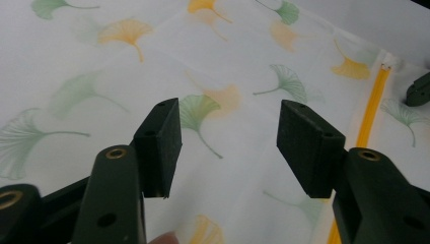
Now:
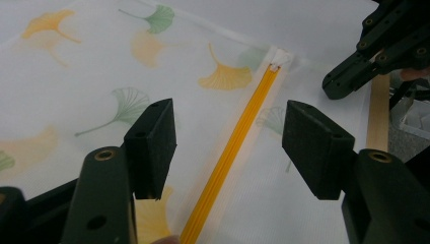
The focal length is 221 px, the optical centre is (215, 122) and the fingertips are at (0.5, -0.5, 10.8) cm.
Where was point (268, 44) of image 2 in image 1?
[377, 47]
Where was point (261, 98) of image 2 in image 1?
[379, 89]
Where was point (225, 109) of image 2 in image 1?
[355, 93]
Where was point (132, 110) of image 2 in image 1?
[289, 82]
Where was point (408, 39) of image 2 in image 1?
out of view
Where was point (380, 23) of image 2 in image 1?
out of view
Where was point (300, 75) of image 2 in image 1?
[407, 77]
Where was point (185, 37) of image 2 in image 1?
[311, 31]
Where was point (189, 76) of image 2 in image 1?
[322, 63]
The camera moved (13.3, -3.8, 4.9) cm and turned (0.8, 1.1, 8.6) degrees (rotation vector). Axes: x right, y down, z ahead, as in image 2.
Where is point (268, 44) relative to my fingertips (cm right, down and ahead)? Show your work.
In image 1: (377, 47)
Lens distortion: small
Corrected for the turn = (377, 47) rotated by (-0.8, -1.1, -8.6) degrees = (357, 29)
Shift in x = 357 - 268 = 89 px
Pixels from centre = 357 - 215 = 142 px
Depth = (focal length × move right - pixels from centre × move ahead) / shift = (221 × 13.3 - 142 × 4.9) / 89 = (2939.3 - 695.8) / 89 = 2243.5 / 89 = 25.2 cm
Right of the camera = (x - centre x) × depth / focal length = (268 - 215) × 25.2 / 221 = 6.0 cm
Down from the camera = (y - centre y) × depth / focal length = (44 - 122) × 25.2 / 221 = -8.9 cm
From the fingertips = (right, down, depth) - fingertips = (6.0, -8.9, 25.2) - (0.5, -0.5, 10.8) = (5.5, -8.4, 14.4) cm
If I closed now, would that point be between the fingertips? no
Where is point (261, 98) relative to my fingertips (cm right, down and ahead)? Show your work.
In image 1: (379, 89)
Lens distortion: small
Corrected for the turn = (379, 89) rotated by (-0.8, -1.1, -8.6) degrees = (366, 69)
Shift in x = 366 - 261 = 105 px
Pixels from centre = 366 - 215 = 151 px
Depth = (focal length × move right - pixels from centre × move ahead) / shift = (221 × 13.3 - 151 × 4.9) / 105 = (2939.3 - 739.9) / 105 = 2199.4 / 105 = 20.9 cm
Right of the camera = (x - centre x) × depth / focal length = (261 - 215) × 20.9 / 221 = 4.4 cm
Down from the camera = (y - centre y) × depth / focal length = (98 - 122) × 20.9 / 221 = -2.3 cm
From the fingertips = (right, down, depth) - fingertips = (4.4, -2.3, 20.9) - (0.5, -0.5, 10.8) = (3.9, -1.8, 10.1) cm
If I closed now, would that point be between the fingertips? no
